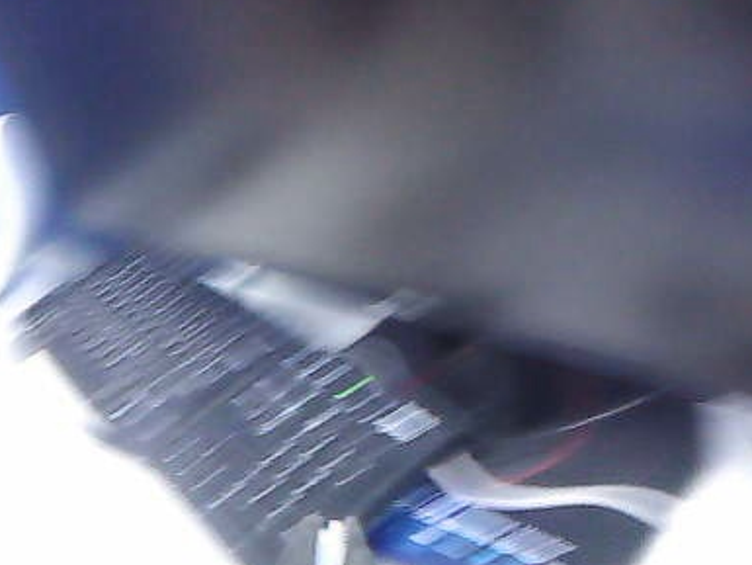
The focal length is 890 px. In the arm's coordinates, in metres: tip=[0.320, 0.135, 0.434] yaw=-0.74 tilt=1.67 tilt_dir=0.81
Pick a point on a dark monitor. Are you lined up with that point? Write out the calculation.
Dark monitor: at (520, 14)
Where the gripper would land, going straight down: below the picture
Gap right in the picture: about 0.043 m
Gap up in the picture: about 0.260 m
Picture right, in the arm's axes = (cos(yaw), sin(yaw)) = (cos(-0.74), sin(-0.74)) = (0.738, -0.674)
Picture up, in the arm's axes = (-sin(yaw), cos(yaw)) = (0.674, 0.738)
Move = gap right * picture right + gap up * picture up = 0.043 * (0.738, -0.674) + 0.260 * (0.674, 0.738) = (0.207, 0.163) m
Target = tip + move = (0.320, 0.135) + (0.207, 0.163) = (0.527, 0.298) m
Length of the move = sqrt(0.207^2 + 0.163^2) = 0.263 m
Lined up (within 0.02 m)? 0.263 >= 0.02, so no
